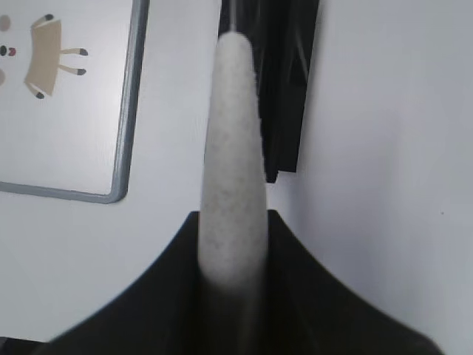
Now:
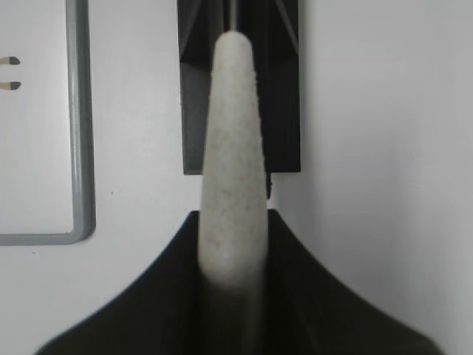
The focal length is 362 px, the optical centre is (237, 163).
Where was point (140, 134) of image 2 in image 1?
[174, 124]
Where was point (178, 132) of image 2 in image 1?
[204, 127]
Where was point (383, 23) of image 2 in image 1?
[377, 65]
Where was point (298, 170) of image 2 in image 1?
[295, 171]
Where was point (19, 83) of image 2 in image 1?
[85, 71]
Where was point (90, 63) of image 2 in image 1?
[142, 62]
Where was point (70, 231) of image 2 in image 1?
[108, 193]
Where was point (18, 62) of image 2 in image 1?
[87, 54]
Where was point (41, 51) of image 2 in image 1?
[106, 48]
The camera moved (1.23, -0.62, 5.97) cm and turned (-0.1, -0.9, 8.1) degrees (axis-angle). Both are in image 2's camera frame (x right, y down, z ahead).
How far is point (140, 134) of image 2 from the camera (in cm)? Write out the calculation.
Match in image 1: (174, 124)
Lens distortion: small
Corrected for the turn = (174, 124) rotated by (0.1, 0.9, -8.1) degrees = (175, 132)
Shift in x = 175 − 140 = 35 px
Pixels from centre = 175 − 237 = -62 px
Depth = (focal length × move right − pixels from centre × move ahead) / shift = (362 × 1.23 − (-62) × 5.97) / 35 = (445.26 − (-370.14)) / 35 = 815.4 / 35 = 23.3 cm
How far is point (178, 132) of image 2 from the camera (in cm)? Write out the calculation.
Match in image 1: (204, 127)
Lens distortion: small
Corrected for the turn = (204, 127) rotated by (0.1, 0.9, -8.1) degrees = (205, 131)
Shift in x = 205 − 178 = 27 px
Pixels from centre = 205 − 237 = -32 px
Depth = (focal length × move right − pixels from centre × move ahead) / shift = (362 × 1.23 − (-32) × 5.97) / 27 = (445.26 − (-191.04)) / 27 = 636.3 / 27 = 23.6 cm
